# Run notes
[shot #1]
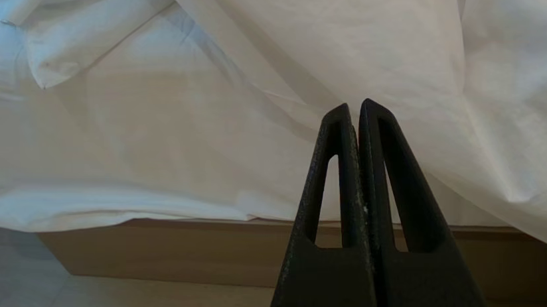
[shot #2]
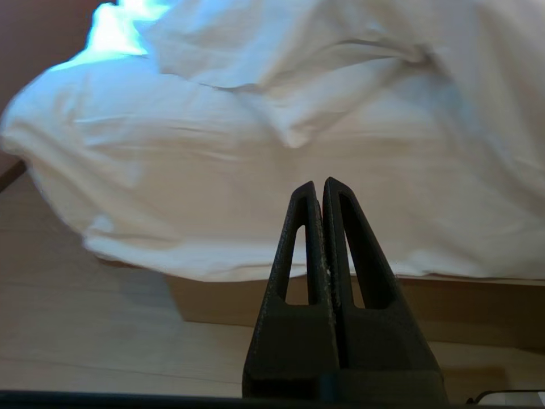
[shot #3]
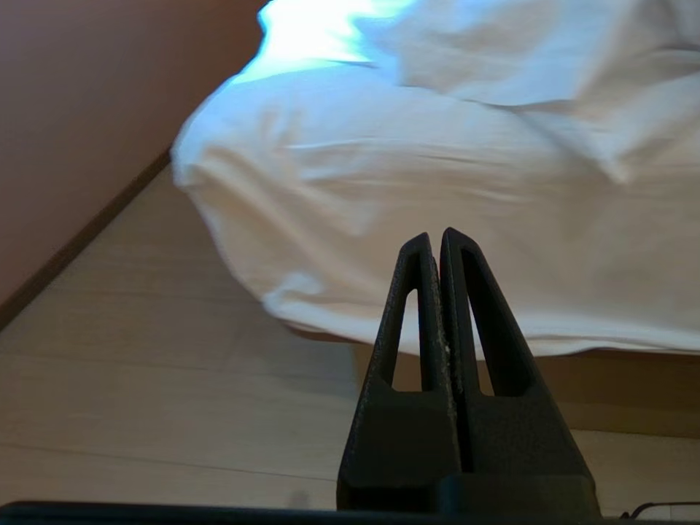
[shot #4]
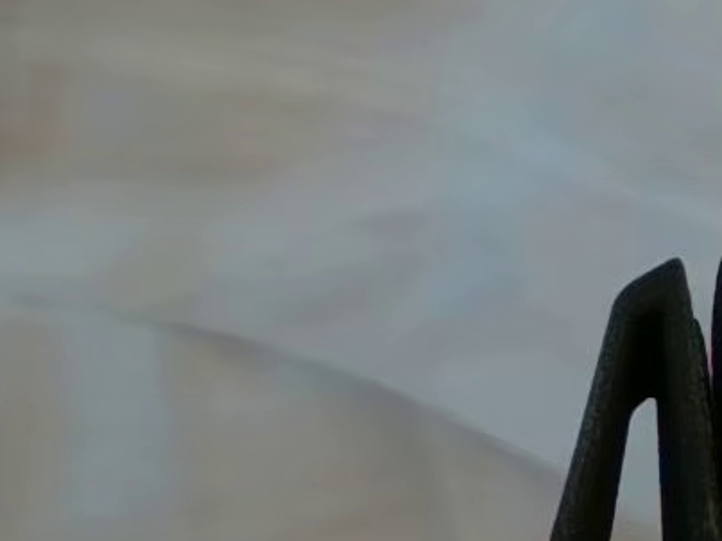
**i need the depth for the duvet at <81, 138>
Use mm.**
approximately 171mm

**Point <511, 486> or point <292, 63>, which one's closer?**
point <292, 63>

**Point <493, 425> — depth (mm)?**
approximately 176mm

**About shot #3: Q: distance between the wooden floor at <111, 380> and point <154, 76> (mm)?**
approximately 1118mm

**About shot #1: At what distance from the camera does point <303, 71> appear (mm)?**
approximately 383mm

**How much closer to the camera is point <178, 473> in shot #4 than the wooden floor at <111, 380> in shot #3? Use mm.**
811mm

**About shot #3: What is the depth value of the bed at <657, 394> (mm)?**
approximately 640mm

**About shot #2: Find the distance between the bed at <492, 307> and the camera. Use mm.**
approximately 624mm

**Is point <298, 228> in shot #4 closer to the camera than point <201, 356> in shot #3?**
yes

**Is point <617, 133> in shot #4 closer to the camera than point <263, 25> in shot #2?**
yes

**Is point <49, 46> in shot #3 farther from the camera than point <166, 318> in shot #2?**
yes

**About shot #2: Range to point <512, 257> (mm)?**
approximately 468mm

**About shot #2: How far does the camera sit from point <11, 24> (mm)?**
approximately 1445mm

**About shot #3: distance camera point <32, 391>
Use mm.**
approximately 1018mm

